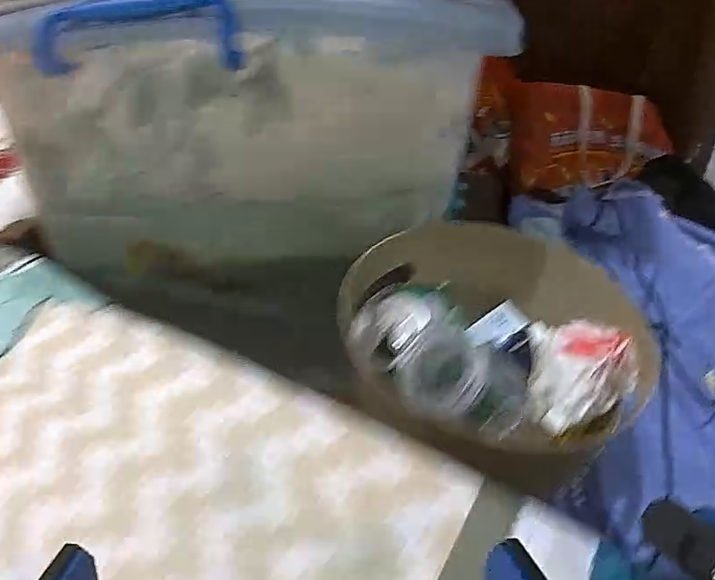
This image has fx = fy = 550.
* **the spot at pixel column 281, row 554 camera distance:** 7.5 inches
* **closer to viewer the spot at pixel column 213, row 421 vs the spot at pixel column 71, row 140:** The spot at pixel column 213, row 421
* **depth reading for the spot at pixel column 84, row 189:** 17.2 inches
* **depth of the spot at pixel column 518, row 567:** 3.7 inches
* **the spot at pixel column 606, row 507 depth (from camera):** 17.3 inches
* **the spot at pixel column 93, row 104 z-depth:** 14.9 inches
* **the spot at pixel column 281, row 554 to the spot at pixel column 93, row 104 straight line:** 14.3 inches
